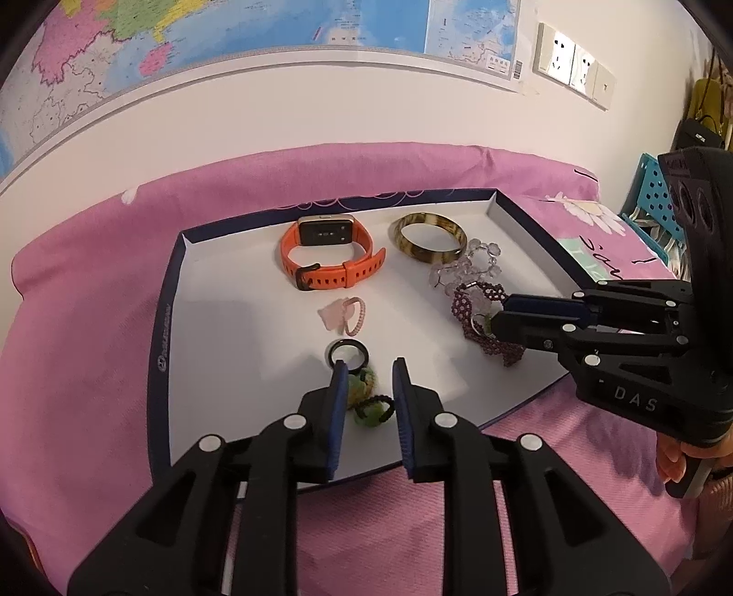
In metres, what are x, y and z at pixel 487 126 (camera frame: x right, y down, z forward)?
(0.161, -0.231, 0.308)

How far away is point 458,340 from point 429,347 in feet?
0.068

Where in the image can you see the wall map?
[228,41]

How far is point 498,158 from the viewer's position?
32.8cm

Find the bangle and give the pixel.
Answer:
(430,239)

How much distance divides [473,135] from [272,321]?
0.338m

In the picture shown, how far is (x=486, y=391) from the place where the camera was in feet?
0.473

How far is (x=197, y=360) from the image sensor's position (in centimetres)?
14.1

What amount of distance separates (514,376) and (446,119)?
0.300 meters

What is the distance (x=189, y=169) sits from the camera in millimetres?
231

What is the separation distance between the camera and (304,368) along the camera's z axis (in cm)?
14.7

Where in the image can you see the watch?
[330, 258]

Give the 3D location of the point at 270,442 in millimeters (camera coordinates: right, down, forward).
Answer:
(-28, 42, 69)

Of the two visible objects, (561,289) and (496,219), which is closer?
(561,289)

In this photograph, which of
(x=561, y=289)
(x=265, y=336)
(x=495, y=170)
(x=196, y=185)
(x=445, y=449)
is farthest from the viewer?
(x=495, y=170)

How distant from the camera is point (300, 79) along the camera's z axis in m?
0.211

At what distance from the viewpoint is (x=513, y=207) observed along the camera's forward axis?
0.243 m

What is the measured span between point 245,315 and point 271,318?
1.8 centimetres

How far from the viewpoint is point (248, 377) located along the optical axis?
0.139 meters

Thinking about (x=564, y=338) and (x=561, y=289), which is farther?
(x=561, y=289)

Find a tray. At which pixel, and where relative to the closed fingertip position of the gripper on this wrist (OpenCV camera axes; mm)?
[170, 293], offset (-126, -36, 16)
